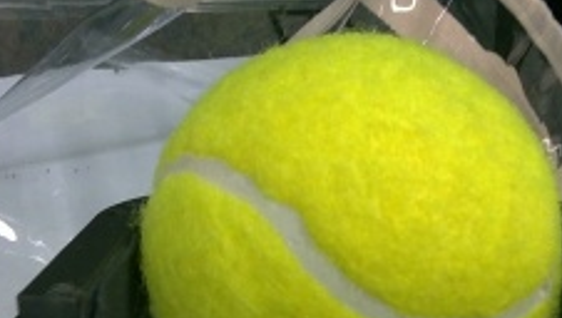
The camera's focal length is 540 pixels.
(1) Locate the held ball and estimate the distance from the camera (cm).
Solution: (356,237), 6 centimetres
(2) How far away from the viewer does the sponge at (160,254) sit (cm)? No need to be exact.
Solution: I can't answer that: there isn't a sponge in the photo.
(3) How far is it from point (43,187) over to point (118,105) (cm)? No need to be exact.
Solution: The actual distance between point (43,187) and point (118,105) is close to 7 centimetres.
